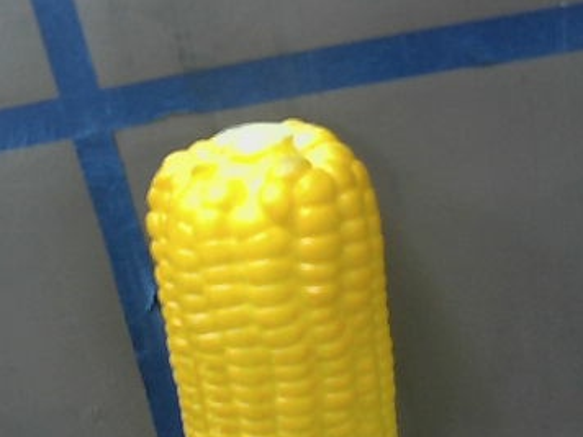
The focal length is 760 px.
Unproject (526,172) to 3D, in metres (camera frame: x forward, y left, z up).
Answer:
(0.181, -0.056, 0.011)

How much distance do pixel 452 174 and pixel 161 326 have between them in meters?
0.085

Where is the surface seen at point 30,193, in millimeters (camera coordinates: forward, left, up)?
(190, 66, 6)

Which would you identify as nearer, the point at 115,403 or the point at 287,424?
the point at 287,424

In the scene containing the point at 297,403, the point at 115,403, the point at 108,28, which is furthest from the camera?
the point at 115,403

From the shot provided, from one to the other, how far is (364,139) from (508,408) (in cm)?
8.3

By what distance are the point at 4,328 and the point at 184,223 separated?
3.35 inches

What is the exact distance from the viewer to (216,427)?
0.159 m

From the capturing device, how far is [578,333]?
0.634 ft

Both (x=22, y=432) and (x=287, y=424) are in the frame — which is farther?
(x=22, y=432)

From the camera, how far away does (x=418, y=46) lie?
173 millimetres

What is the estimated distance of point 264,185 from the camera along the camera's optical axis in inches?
5.63

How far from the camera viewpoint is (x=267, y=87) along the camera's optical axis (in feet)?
0.583

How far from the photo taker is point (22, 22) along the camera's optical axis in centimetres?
17.6

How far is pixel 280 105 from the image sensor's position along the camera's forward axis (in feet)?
0.587

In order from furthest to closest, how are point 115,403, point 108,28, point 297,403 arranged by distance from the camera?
point 115,403 > point 108,28 > point 297,403

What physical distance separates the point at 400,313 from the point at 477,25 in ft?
0.238

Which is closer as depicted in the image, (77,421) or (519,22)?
(519,22)

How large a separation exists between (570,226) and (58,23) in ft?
0.428

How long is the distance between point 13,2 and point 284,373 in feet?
0.344

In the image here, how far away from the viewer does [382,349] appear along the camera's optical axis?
0.530 ft

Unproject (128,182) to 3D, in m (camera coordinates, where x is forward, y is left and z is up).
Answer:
(0.187, 0.040, 0.009)

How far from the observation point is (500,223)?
0.185m
